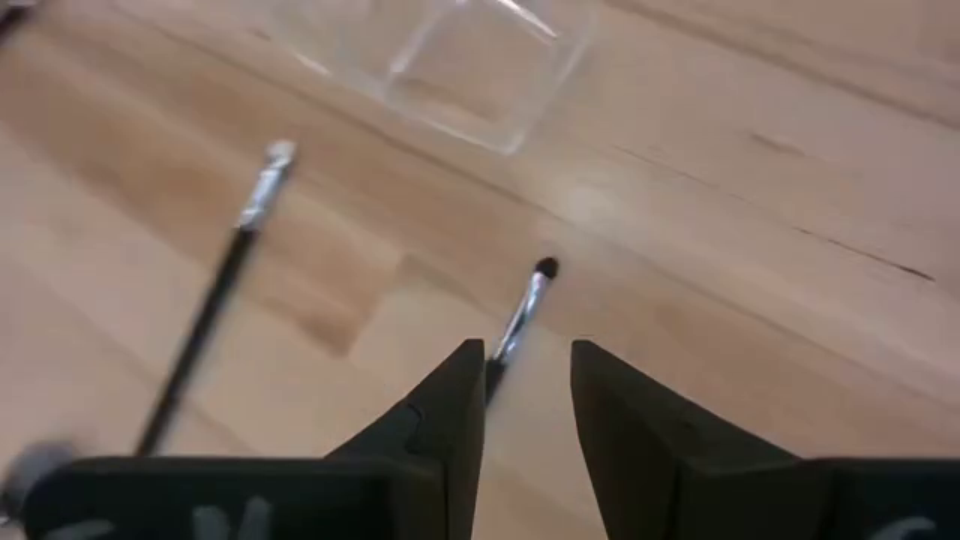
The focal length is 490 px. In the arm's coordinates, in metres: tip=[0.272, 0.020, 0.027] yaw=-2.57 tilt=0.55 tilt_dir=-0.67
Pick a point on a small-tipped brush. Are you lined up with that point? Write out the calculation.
Small-tipped brush: at (525, 306)
Going straight down, the gripper lands at: (543, 353)
Error right in the picture ≈ -0.005 m
Error up in the picture ≈ 0.014 m
Picture right, in the arm's axes = (cos(yaw), sin(yaw)) = (cos(-2.57), sin(-2.57)) = (-0.841, -0.541)
Picture up, in the arm's axes = (-sin(yaw), cos(yaw)) = (0.541, -0.841)
Move = error right × picture right + error up × picture up = -0.005 × (-0.841, -0.541) + 0.014 × (0.541, -0.841) = (0.012, -0.009) m
Target = tip + move = (0.272, 0.020) + (0.012, -0.009) = (0.284, 0.011) m
Length of the move = √(0.012² + (-0.009)²) = 0.015 m
Lined up (within 0.02 m)? 0.015 < 0.02, so yes
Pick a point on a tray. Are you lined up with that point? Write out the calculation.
Tray: at (458, 68)
Going straight down, the gripper lands at: (543, 353)
Error right in the picture ≈ -0.029 m
Error up in the picture ≈ 0.102 m
Picture right, in the arm's axes = (cos(yaw), sin(yaw)) = (cos(-2.57), sin(-2.57)) = (-0.841, -0.541)
Picture up, in the arm's axes = (-sin(yaw), cos(yaw)) = (0.541, -0.841)
Move = error right × picture right + error up × picture up = -0.029 × (-0.841, -0.541) + 0.102 × (0.541, -0.841) = (0.080, -0.070) m
Target = tip + move = (0.272, 0.020) + (0.080, -0.070) = (0.352, -0.050) m
Length of the move = √(0.080² + (-0.070)²) = 0.106 m
Lined up (within 0.02 m)? 0.106 ≥ 0.02, so no
